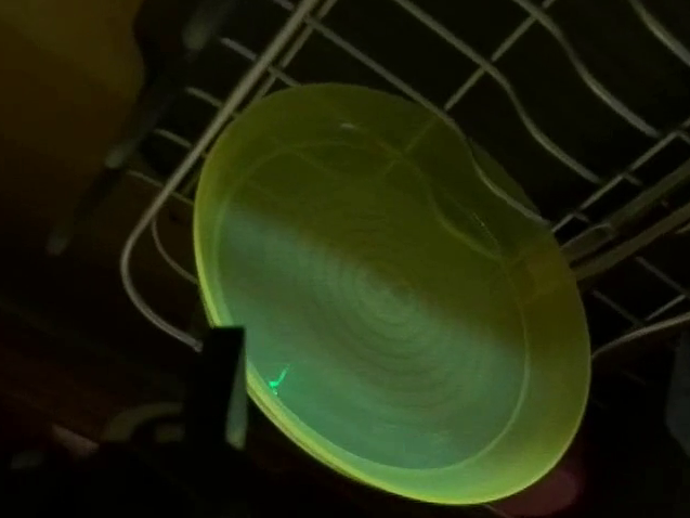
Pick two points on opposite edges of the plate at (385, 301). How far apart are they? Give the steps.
True size ≈ 18.1 cm
Edges: (223, 133), (554, 464)
Size in pixels = √((554 - 223)² + (464 - 133)²) = 468 px
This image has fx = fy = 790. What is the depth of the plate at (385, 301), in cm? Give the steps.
Depth = focal length × true size / size in pixels = 790 × 18.1 / 468 = 30.6 cm
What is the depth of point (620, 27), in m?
0.33
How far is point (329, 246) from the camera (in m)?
0.33
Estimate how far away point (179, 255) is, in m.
0.44
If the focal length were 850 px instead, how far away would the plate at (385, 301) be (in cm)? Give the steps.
Depth = focal length × true size / size in pixels = 850 × 18.1 / 468 = 32.9 cm
